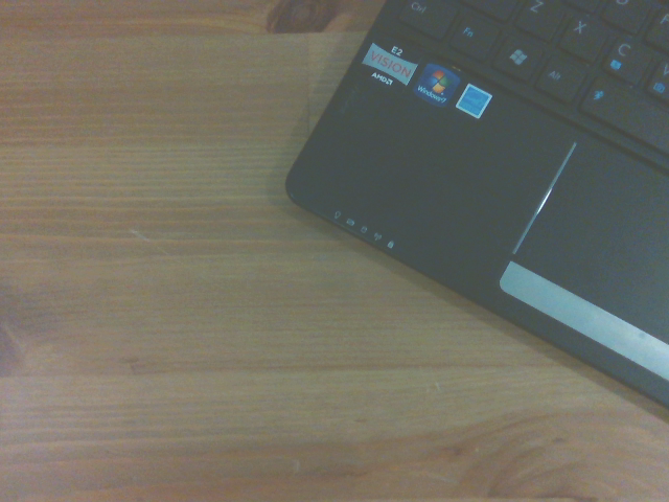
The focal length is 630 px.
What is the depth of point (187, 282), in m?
0.25
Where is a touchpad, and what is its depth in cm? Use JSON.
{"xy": [606, 231], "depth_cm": 24.3}
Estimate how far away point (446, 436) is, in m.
0.24
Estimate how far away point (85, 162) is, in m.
0.26
